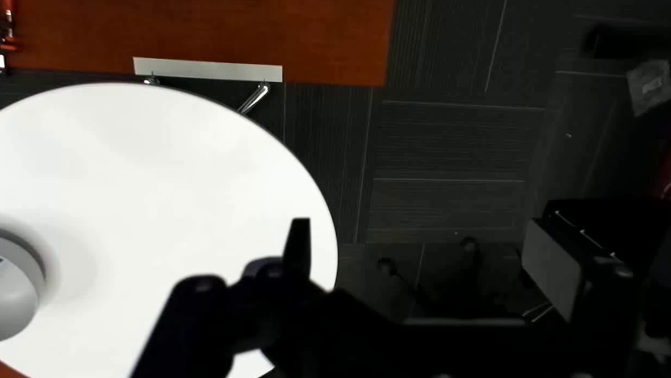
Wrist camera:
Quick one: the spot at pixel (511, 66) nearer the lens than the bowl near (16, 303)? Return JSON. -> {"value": false}
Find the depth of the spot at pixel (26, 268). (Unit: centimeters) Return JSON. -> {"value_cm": 57.5}
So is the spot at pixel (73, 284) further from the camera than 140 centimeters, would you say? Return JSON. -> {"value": false}
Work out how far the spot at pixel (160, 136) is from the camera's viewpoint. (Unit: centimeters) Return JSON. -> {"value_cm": 56.2}
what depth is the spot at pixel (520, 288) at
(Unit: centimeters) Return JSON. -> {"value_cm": 217.8}
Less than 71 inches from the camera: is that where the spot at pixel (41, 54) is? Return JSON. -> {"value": true}
